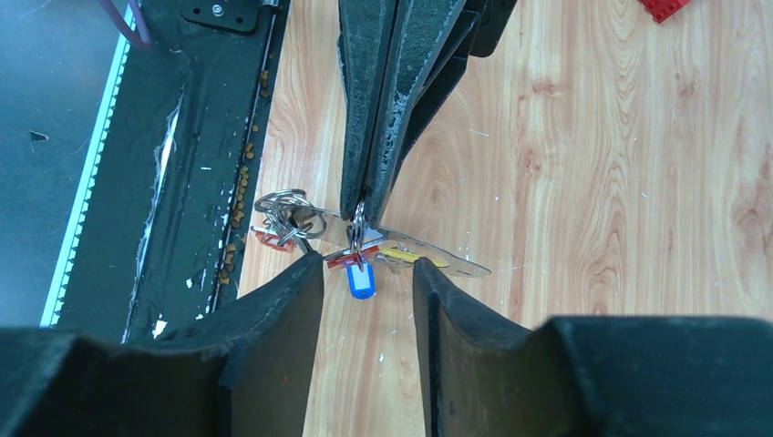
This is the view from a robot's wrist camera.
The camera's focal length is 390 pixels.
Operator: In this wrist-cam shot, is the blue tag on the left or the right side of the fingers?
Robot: I'm going with left.
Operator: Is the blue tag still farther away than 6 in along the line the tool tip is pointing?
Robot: No.
